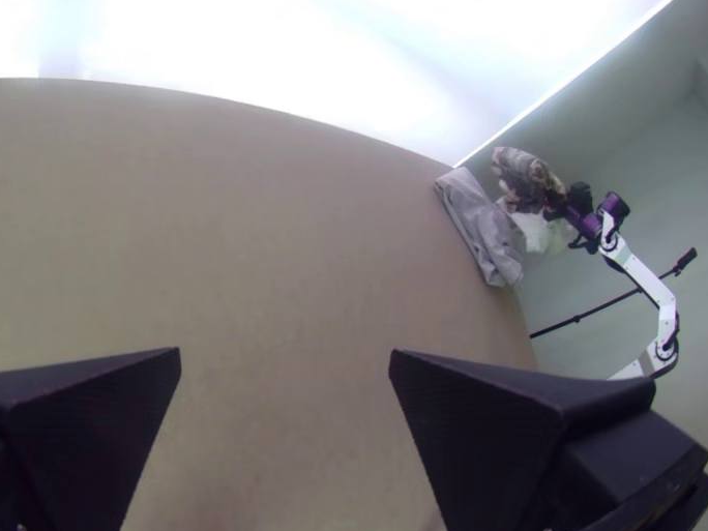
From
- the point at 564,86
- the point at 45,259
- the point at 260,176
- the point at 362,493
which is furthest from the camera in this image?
the point at 564,86

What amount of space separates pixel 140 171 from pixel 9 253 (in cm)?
18.5

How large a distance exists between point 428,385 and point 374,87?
0.924 metres

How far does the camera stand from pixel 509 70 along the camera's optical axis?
0.898 meters

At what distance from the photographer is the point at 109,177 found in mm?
326

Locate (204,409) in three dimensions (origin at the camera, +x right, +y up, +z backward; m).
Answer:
(-0.140, -0.141, -0.303)

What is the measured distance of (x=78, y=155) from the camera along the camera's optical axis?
30.8cm

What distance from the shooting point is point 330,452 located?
37.1 centimetres

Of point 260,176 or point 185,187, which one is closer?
point 185,187

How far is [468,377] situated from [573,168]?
1.449 metres

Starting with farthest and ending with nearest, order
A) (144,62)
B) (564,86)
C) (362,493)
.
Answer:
(564,86)
(144,62)
(362,493)

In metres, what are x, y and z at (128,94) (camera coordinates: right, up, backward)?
(-0.303, 0.246, -0.385)

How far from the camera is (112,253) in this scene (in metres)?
0.301

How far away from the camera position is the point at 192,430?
0.286 m

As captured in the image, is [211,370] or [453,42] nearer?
[211,370]

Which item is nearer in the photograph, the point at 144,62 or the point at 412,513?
the point at 412,513

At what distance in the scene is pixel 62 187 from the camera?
28.4 cm

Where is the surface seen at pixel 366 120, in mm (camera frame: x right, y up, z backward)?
(50, 416, -975)

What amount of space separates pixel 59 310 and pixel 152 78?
0.600 metres

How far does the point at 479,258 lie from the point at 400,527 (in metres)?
0.569

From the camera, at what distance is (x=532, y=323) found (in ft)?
5.755

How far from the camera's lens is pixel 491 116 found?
1.086m

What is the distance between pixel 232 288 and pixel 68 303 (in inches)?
7.08
